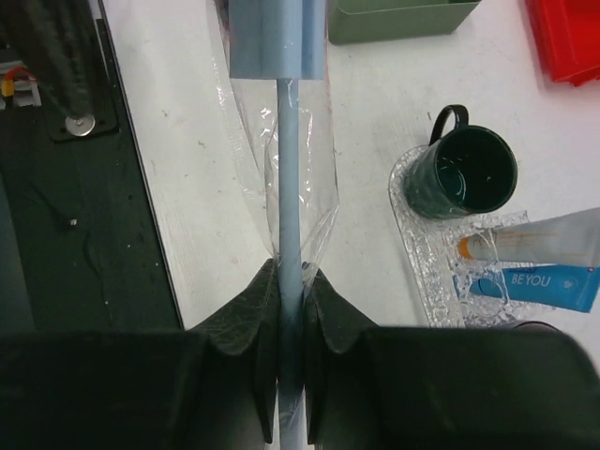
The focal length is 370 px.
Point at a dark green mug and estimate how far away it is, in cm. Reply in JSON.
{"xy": [464, 173], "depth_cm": 42.9}
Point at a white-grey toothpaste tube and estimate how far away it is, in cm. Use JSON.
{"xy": [544, 239], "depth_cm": 31.2}
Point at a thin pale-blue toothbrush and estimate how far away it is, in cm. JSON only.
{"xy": [289, 187], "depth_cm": 10.2}
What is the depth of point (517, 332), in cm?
3.4
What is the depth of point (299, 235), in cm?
11.0
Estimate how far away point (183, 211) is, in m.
0.40
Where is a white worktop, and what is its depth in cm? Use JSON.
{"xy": [178, 187], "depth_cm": 40.2}
